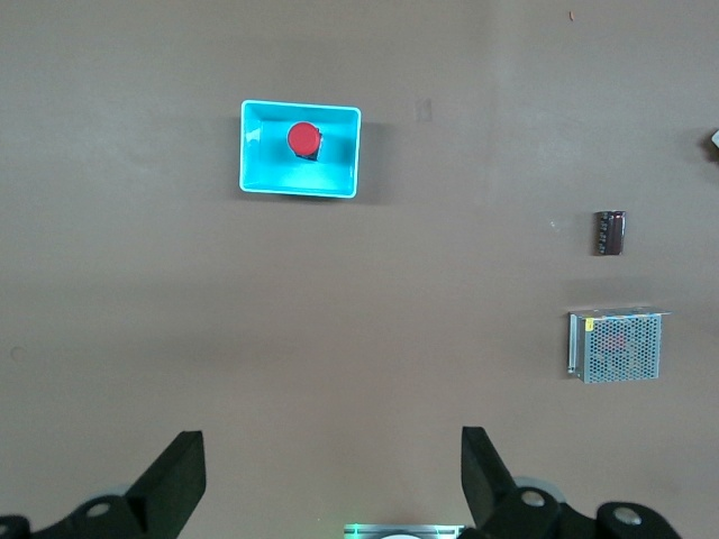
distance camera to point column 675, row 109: 23.3 inches
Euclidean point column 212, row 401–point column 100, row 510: 23.2 inches
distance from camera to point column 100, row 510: 4.0 inches
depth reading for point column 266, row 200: 23.8 inches
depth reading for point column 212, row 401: 25.6 inches
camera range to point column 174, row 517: 5.0 inches
